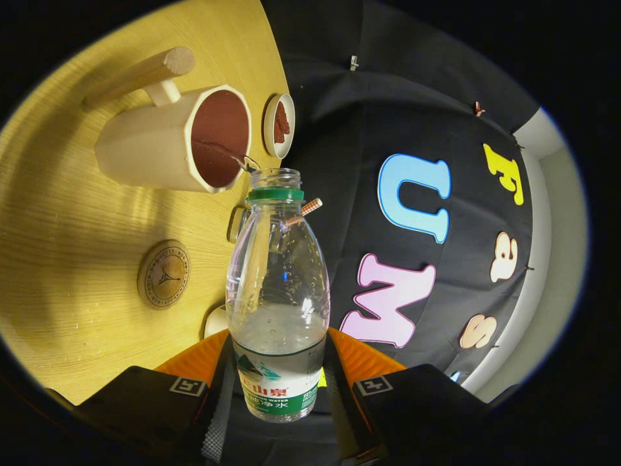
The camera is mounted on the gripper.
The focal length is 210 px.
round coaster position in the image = <163, 274>
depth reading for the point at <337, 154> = 0.672 meters
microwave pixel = Not in the image
